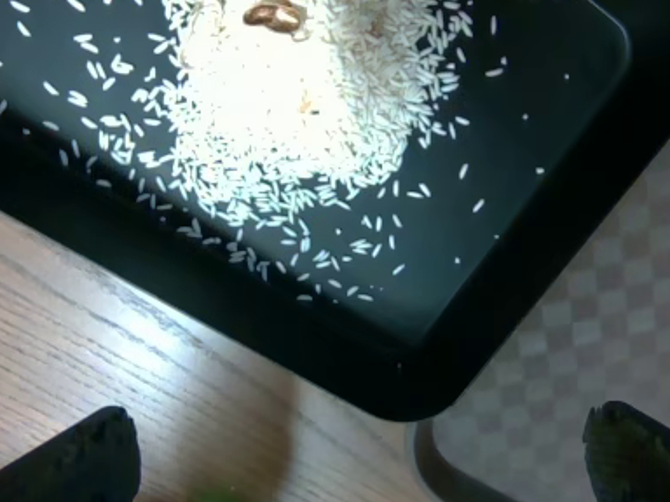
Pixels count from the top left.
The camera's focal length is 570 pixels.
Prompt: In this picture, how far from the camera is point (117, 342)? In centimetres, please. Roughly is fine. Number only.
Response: 26

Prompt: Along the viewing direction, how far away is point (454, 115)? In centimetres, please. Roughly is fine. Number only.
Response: 22

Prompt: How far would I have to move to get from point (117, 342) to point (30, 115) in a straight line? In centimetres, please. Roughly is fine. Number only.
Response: 10

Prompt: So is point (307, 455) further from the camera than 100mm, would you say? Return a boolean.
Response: true

